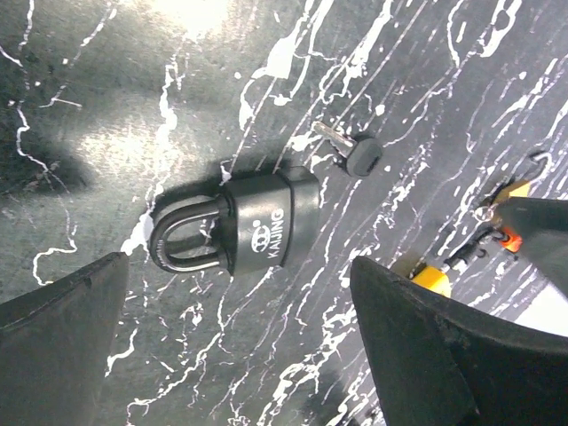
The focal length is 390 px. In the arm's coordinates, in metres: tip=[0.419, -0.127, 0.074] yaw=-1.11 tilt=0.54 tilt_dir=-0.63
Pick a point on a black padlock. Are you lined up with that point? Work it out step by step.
Black padlock: pixel (264, 209)
Where the gripper would land: (183, 190)
Error right in the image ≈ 0.033 m
Error up in the image ≈ -0.008 m
Image right, in the arm's axes = (cos(yaw), sin(yaw)) = (cos(-1.11), sin(-1.11)) = (0.445, -0.896)
Image up, in the arm's axes = (-sin(yaw), cos(yaw)) = (0.896, 0.445)
Move = error right × image right + error up × image up = 0.033 × (0.445, -0.896) + (-0.008) × (0.896, 0.445) = (0.008, -0.033) m
New position = tip + move = (0.419, -0.127) + (0.008, -0.033) = (0.427, -0.160) m
Distance to move = √(0.008² + (-0.033)²) = 0.034 m
Lined up (within 0.02 m)? 0.034 ≥ 0.02, so no
